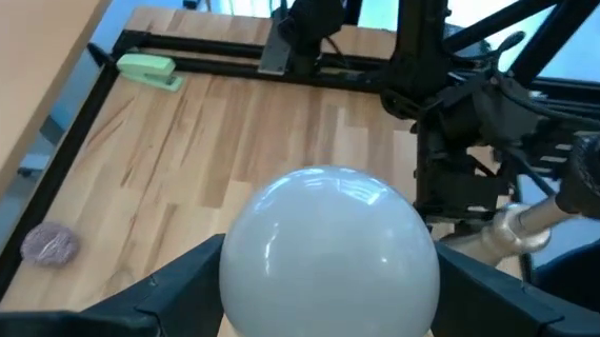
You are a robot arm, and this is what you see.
[request] Quick one: fingertip distance to the lightbulb? (Unit: centimeters) Leave out the unit.
[reply] 3.0
